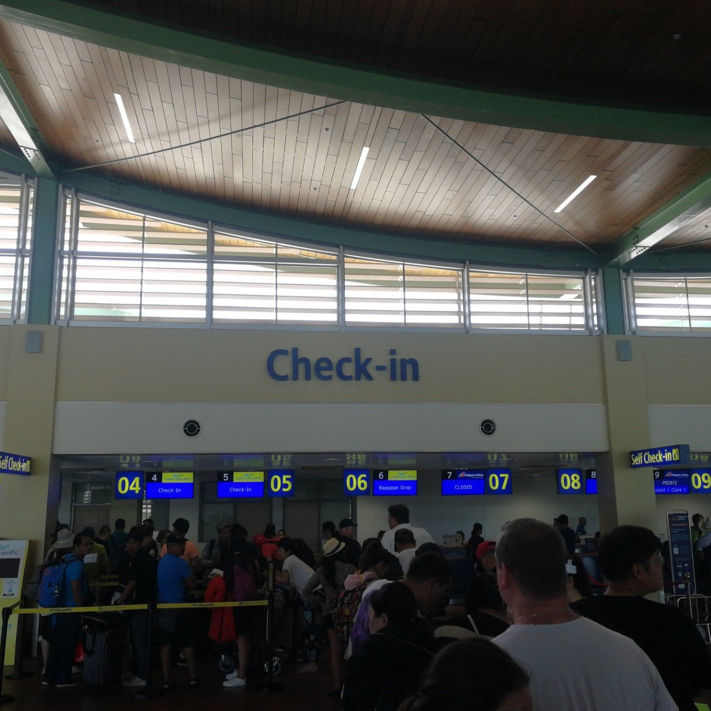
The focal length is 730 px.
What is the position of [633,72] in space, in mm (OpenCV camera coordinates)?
(3072, -3128, 8057)

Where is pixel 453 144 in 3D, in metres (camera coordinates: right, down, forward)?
(1.31, -2.81, 9.72)

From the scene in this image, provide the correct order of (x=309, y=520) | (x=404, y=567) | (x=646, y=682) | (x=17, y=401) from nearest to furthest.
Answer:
1. (x=646, y=682)
2. (x=404, y=567)
3. (x=17, y=401)
4. (x=309, y=520)

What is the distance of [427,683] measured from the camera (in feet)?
4.68

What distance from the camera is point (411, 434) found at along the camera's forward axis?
12.1 metres

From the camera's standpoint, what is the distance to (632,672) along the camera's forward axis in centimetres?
190

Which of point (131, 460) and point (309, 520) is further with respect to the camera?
point (309, 520)

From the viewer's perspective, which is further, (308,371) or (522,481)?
(522,481)

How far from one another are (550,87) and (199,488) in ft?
43.5

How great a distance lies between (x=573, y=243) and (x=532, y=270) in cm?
85

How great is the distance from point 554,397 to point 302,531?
8.28 metres

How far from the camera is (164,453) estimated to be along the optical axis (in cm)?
1163

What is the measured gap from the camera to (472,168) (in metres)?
10.3

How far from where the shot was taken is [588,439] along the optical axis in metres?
12.6

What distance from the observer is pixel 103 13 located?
7.50 m

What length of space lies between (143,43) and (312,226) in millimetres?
5463

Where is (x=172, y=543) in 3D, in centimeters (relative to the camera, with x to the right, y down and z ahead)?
(-218, 224, 868)

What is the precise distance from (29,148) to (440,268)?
6.97m

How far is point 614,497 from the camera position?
40.5 feet

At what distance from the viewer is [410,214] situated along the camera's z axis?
12.2m

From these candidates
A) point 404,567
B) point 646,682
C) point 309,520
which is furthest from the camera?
point 309,520

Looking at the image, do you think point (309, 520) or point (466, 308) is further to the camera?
point (309, 520)

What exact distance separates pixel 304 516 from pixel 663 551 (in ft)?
27.8
